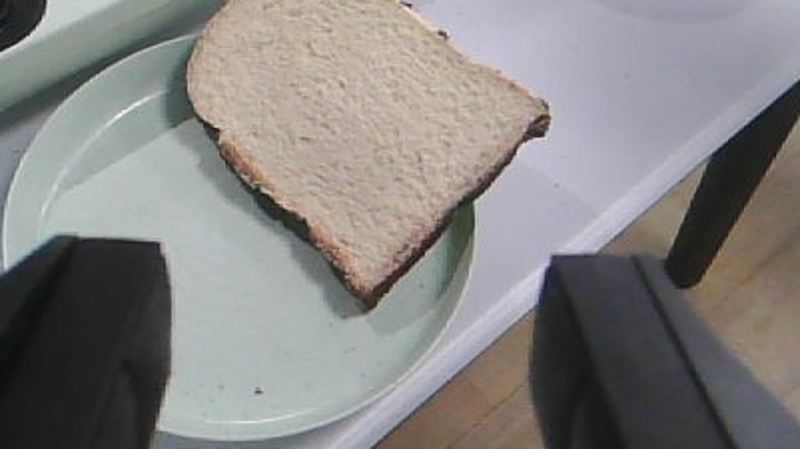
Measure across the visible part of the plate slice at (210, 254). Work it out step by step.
Real size ≈ 17.5 cm
Opposite edges: (30, 145), (406, 372)
Size in pixels = √((406 − 30)² + (372 − 145)²) = 439 px
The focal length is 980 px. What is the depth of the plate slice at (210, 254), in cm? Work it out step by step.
Depth = focal length × real size / size in pixels = 980 × 17.5 / 439 = 39.1 cm
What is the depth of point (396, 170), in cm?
39.9
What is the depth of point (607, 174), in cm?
44.0
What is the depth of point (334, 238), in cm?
38.6
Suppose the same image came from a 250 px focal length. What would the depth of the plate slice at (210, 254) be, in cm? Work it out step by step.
Depth = focal length × real size / size in pixels = 250 × 17.5 / 439 = 10.0 cm
